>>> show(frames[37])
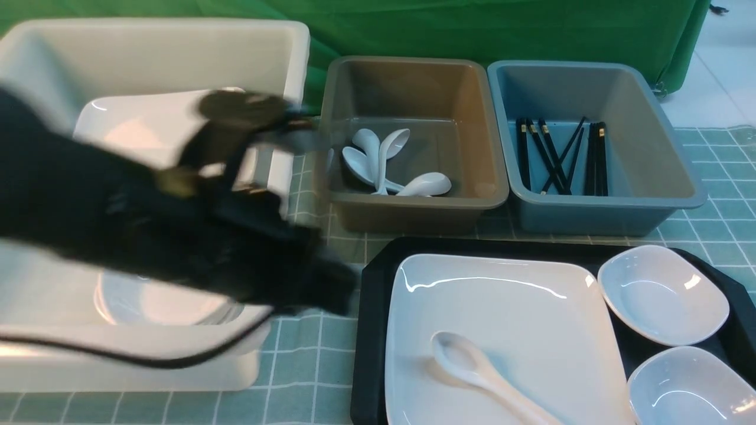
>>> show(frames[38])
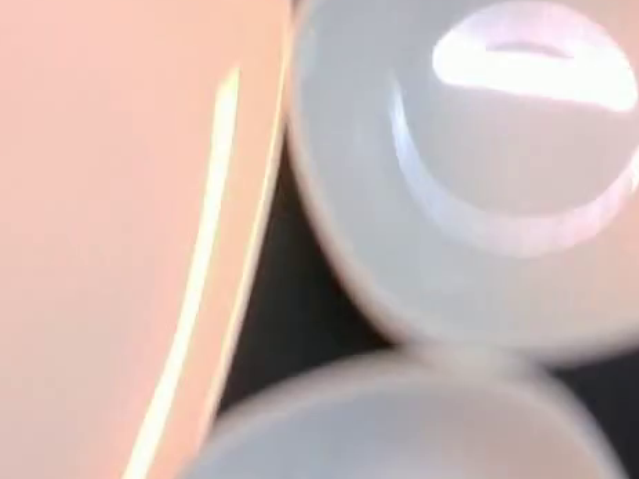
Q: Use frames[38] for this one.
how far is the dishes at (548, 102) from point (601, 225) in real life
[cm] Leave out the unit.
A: 3.7
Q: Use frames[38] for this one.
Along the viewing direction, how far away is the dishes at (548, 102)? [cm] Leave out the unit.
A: 35.1
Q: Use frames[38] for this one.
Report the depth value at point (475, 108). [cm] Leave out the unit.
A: 35.0
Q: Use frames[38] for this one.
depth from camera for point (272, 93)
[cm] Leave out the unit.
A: 34.6
